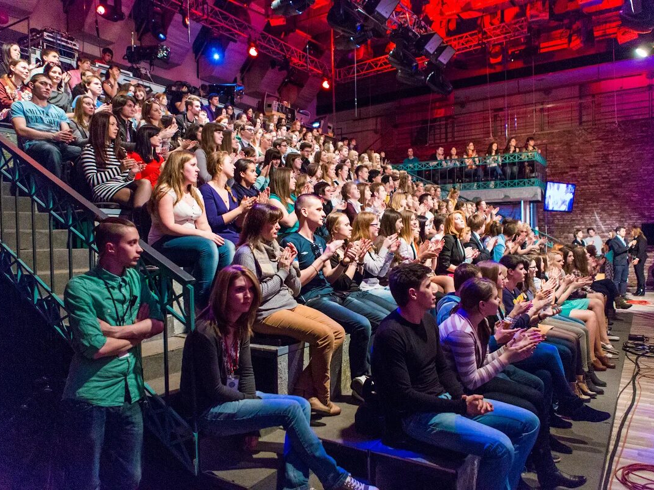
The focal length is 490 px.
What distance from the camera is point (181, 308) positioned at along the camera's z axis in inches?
99.7

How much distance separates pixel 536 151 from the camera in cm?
1283

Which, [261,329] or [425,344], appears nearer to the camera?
[425,344]

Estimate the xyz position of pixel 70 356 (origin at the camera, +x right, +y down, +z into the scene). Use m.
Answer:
(-1.47, 0.64, 2.84)

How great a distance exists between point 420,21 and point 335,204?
269 inches

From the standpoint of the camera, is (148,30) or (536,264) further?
(148,30)

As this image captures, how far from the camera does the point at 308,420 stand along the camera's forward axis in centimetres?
233

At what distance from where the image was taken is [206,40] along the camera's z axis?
543 inches

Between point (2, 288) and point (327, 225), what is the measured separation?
7.45ft

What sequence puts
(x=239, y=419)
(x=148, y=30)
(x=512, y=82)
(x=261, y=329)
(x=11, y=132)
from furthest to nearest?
(x=512, y=82), (x=148, y=30), (x=11, y=132), (x=261, y=329), (x=239, y=419)

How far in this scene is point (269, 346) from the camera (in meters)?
2.89

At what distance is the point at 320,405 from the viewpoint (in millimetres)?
2922

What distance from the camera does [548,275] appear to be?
5.51 meters

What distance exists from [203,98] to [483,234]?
6.12m

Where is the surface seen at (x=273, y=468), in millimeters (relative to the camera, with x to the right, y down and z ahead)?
(-277, 1147, 2528)

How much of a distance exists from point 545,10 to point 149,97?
403 inches

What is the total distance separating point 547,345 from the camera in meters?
3.57

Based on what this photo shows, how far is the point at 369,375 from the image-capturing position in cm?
330

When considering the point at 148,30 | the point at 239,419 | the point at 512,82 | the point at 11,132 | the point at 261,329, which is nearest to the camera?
the point at 239,419

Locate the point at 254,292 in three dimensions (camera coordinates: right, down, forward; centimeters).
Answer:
(-34, 22, 233)

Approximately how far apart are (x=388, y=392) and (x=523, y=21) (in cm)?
1300

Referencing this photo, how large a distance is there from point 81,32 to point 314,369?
11208 millimetres
